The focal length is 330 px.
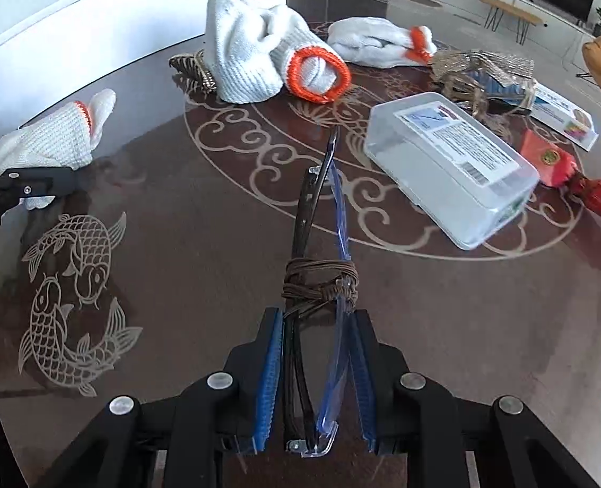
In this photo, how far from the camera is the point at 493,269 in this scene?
0.163 m

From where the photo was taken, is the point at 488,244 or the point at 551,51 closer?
the point at 488,244

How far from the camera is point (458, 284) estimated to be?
0.159 metres

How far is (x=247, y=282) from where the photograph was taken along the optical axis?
6.33 inches

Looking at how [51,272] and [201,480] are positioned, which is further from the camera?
[51,272]

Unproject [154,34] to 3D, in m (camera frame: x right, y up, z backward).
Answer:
(-0.189, 0.263, -0.316)

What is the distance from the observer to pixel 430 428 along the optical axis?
60 mm

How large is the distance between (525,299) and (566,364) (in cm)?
4.8

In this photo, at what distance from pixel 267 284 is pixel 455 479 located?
12.6cm

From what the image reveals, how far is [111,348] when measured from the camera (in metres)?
0.137

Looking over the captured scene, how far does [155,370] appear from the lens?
0.436 ft

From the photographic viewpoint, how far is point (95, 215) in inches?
7.36

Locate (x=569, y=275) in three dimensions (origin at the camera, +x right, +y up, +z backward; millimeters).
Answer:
(176, -22, -157)

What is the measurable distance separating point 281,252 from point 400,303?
6.7cm

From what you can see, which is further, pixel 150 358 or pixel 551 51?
pixel 551 51

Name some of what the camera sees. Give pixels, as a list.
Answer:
- folded glasses (316, 296)

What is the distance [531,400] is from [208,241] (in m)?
0.194

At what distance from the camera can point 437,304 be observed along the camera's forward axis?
0.153 metres
